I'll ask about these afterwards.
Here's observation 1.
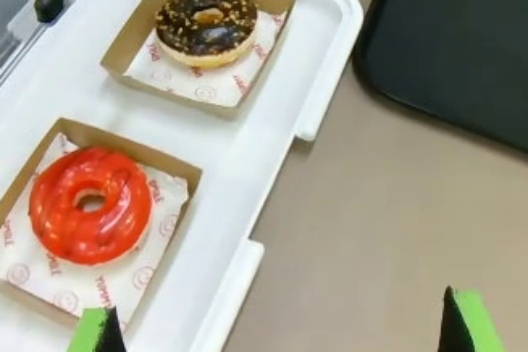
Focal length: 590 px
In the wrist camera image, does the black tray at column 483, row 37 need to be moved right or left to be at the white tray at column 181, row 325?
left
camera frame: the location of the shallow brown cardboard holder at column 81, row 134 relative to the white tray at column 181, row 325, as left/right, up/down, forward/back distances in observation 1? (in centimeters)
8.6 cm to the left, 13.4 cm up, 6.3 cm forward
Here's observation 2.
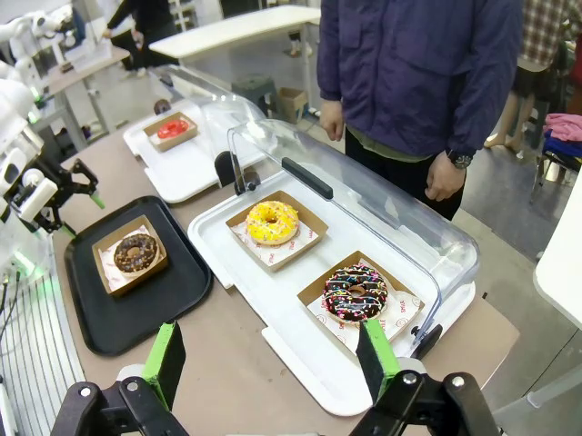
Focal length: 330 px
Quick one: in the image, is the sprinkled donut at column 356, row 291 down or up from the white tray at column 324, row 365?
up
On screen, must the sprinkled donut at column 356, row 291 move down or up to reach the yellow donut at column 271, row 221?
up
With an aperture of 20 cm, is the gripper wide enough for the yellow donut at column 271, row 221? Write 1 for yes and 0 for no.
1
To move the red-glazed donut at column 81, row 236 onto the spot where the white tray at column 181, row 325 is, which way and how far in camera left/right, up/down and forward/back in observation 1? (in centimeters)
7.1 cm to the right, 6.2 cm down, 0.2 cm back
